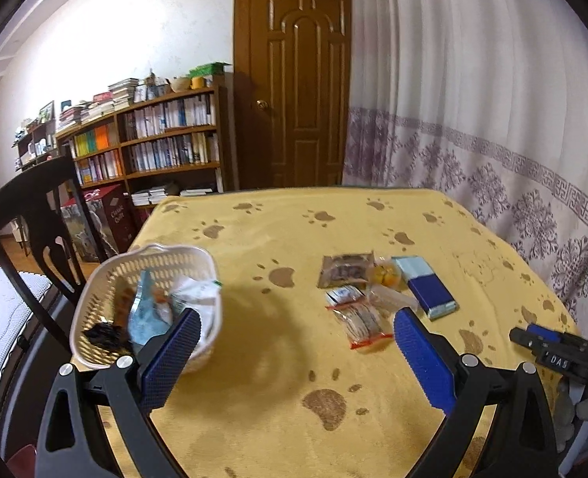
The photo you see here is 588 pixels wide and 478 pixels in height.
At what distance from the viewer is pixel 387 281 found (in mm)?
318

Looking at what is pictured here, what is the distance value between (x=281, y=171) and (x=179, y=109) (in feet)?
2.92

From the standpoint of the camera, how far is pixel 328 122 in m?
1.59

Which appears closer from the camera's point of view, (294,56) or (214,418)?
(214,418)

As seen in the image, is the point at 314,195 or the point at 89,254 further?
the point at 89,254

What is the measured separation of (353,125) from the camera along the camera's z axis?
1374 mm

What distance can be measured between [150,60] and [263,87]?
955mm

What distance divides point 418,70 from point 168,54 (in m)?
1.66

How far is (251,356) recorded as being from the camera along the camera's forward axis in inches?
9.37

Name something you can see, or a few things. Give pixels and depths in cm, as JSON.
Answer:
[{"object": "brown panelled door", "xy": [298, 83], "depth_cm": 144.1}, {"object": "yellow paw-print tablecloth", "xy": [282, 378], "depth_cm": 21.7}]

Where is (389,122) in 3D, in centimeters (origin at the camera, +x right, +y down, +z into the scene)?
(51.5, -62.7, 112.3)

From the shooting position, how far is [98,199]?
1.25 metres

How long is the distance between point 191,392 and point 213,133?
5.164ft

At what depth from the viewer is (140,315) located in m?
0.19

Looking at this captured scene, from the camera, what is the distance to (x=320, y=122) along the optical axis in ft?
5.24

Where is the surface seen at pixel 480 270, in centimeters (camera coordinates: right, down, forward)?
(34.5, 5.7, 34.7)

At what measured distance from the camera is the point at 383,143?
125.6 cm
